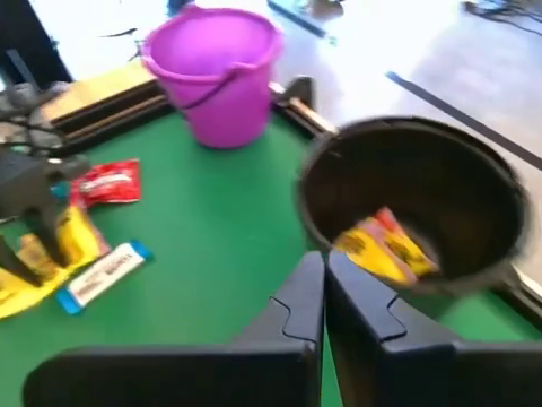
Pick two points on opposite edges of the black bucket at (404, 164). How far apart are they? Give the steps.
True size ≈ 17.4 cm
Edge pixels: (297, 184), (526, 224)
Size in pixels = √((526 − 297)² + (224 − 184)²) = 232 px
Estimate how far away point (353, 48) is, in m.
2.369
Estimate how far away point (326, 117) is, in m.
1.922
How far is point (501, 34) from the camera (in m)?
2.426
